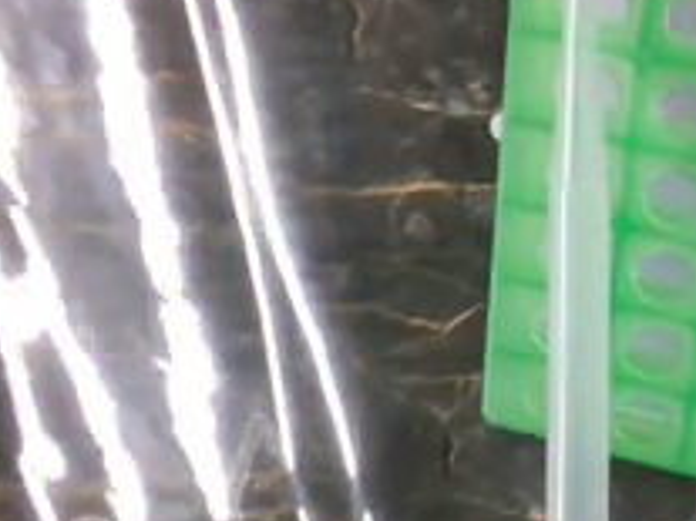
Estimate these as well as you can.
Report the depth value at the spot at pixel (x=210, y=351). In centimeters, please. The depth is 51.6cm.
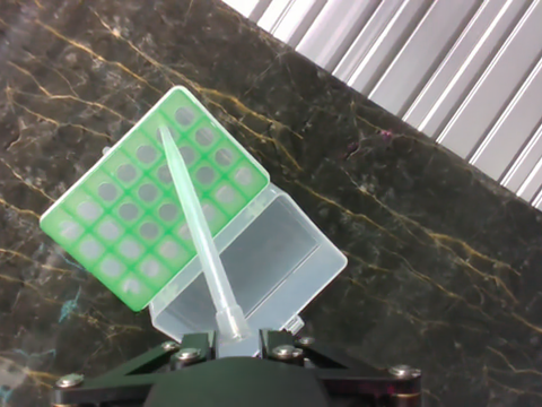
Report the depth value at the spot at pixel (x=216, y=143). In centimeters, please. The depth is 31.8cm.
